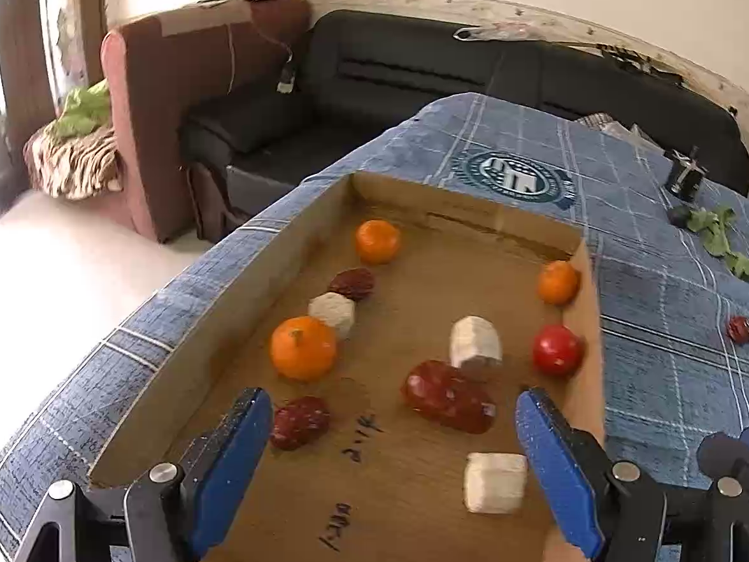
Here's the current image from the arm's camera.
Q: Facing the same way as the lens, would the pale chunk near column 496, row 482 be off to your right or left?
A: right
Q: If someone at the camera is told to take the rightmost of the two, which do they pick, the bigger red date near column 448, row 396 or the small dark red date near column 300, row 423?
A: the bigger red date
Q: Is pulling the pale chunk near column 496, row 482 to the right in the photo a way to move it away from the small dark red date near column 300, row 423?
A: yes
